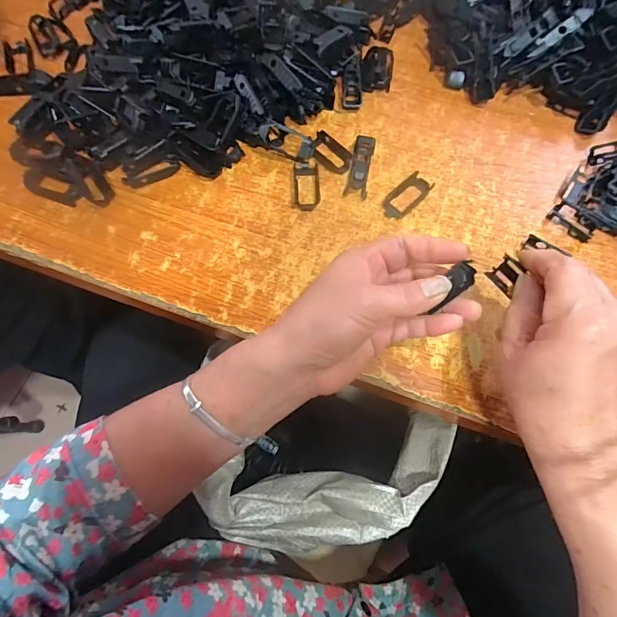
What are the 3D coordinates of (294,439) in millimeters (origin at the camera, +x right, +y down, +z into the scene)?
(-24, 220, 709)

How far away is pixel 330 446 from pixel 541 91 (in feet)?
1.861

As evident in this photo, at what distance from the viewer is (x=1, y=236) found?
0.352 m

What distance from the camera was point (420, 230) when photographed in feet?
1.202

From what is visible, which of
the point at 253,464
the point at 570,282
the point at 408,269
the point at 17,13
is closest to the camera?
the point at 570,282

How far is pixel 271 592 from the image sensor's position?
1.047 feet

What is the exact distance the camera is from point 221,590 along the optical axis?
0.288 metres

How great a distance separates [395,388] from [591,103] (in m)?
0.346

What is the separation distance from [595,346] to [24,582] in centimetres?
32.1

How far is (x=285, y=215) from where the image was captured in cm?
37.0

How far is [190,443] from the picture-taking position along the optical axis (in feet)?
0.845

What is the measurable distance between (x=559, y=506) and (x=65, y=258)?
1.275ft

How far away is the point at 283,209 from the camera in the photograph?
0.373 metres

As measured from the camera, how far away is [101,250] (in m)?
0.351

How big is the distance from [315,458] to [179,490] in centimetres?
46.2

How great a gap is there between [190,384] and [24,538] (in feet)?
0.395

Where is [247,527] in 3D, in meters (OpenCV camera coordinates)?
(-0.058, 0.210, 0.403)

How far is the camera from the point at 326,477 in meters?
0.416

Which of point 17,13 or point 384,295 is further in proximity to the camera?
point 17,13

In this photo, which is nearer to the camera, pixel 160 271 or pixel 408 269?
pixel 408 269

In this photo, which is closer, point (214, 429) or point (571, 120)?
point (214, 429)

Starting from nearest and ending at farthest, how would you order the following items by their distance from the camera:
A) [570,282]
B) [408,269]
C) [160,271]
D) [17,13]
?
[570,282], [408,269], [160,271], [17,13]

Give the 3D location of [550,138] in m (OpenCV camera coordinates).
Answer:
(0.235, -0.165, 0.410)
